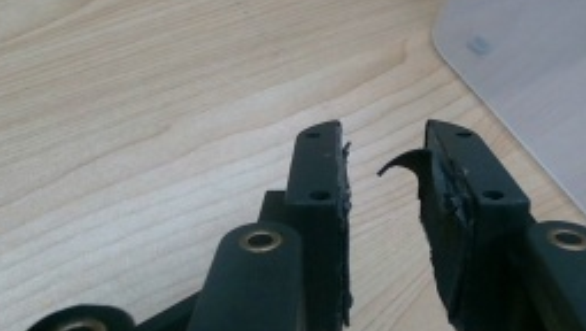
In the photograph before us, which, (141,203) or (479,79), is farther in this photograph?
(479,79)

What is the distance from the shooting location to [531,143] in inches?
9.12

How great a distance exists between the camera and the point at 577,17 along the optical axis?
185mm

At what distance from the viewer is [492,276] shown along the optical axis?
80 millimetres

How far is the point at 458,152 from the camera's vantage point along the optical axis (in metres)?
0.094

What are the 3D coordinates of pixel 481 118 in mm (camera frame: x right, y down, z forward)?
(96, -24, 246)

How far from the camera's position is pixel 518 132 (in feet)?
0.776

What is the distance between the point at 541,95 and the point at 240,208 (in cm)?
14.3

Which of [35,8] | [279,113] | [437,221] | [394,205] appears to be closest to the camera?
[437,221]

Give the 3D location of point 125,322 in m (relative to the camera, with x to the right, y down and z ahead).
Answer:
(-0.021, 0.020, 0.065)

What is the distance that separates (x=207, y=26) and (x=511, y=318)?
223mm

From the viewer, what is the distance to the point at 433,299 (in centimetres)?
19.3

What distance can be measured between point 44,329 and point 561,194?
225 mm

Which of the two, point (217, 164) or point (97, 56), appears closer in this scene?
point (217, 164)

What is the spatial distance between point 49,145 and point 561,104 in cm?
21.9

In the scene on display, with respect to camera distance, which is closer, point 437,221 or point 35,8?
point 437,221

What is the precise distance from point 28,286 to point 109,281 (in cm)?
2.7

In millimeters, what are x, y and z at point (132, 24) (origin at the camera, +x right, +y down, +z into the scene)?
(-79, -71, 259)

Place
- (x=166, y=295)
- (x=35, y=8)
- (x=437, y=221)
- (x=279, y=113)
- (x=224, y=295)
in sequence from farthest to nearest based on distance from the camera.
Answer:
1. (x=35, y=8)
2. (x=279, y=113)
3. (x=166, y=295)
4. (x=437, y=221)
5. (x=224, y=295)

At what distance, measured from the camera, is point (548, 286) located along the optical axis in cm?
6.4

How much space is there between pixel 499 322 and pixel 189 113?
17.8 cm

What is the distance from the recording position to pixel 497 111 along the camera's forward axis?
0.799ft

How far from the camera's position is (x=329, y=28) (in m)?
0.271
